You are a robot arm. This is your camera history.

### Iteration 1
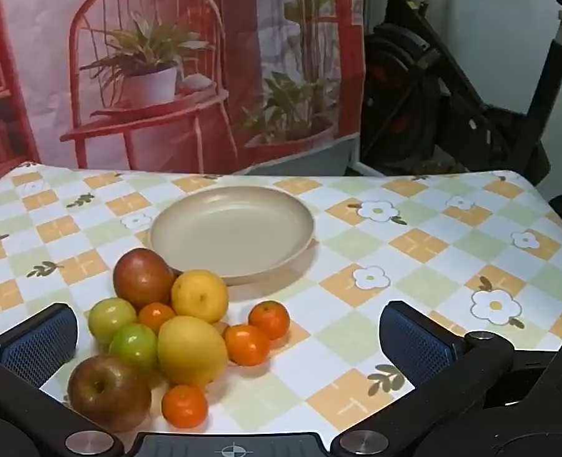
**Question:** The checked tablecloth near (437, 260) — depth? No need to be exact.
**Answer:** 517 millimetres

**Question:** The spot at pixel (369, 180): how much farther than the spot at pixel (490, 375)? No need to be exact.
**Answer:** 615 millimetres

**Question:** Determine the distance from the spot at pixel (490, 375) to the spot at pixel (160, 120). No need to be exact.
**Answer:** 1156 millimetres


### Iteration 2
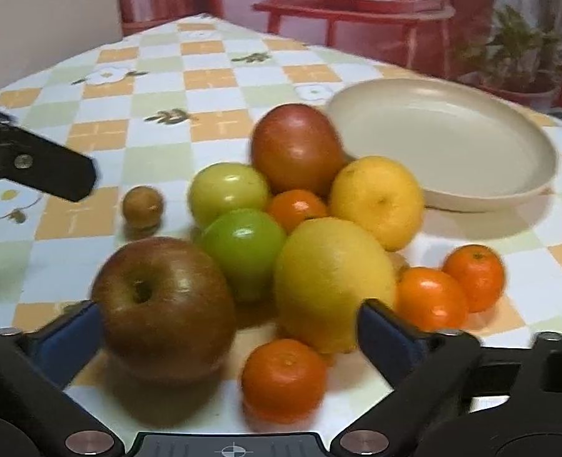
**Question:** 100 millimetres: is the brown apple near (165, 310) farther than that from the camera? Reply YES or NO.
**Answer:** YES

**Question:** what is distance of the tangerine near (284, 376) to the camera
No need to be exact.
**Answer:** 181 millimetres


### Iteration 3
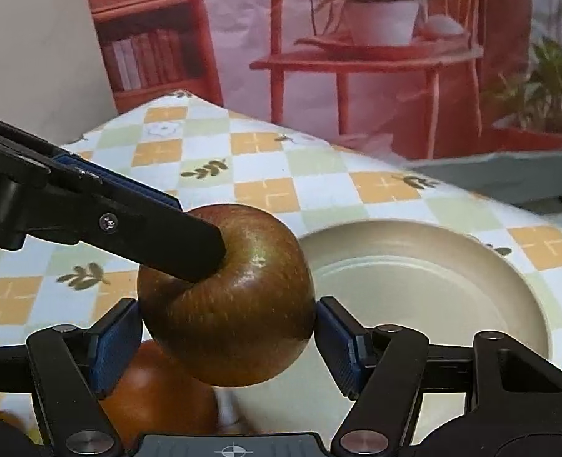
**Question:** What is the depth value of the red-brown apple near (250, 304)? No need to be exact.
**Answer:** 126 millimetres

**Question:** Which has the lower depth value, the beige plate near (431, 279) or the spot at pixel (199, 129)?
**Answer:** the beige plate near (431, 279)

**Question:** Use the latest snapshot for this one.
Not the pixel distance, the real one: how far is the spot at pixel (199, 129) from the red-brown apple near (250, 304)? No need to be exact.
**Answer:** 448 millimetres

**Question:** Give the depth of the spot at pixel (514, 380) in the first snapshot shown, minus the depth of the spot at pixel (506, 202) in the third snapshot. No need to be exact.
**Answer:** -993 millimetres

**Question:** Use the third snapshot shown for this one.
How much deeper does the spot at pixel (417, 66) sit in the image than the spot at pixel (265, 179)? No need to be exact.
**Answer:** 391 millimetres

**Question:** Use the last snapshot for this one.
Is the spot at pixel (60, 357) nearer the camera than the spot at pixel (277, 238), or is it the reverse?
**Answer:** the spot at pixel (60, 357)

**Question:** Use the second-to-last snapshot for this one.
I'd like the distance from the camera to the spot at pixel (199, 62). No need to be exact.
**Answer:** 515 millimetres

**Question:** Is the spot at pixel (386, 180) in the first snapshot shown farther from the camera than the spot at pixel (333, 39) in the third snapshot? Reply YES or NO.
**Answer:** NO

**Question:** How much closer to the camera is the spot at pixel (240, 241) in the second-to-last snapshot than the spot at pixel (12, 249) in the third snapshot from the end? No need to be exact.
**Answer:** 330 millimetres

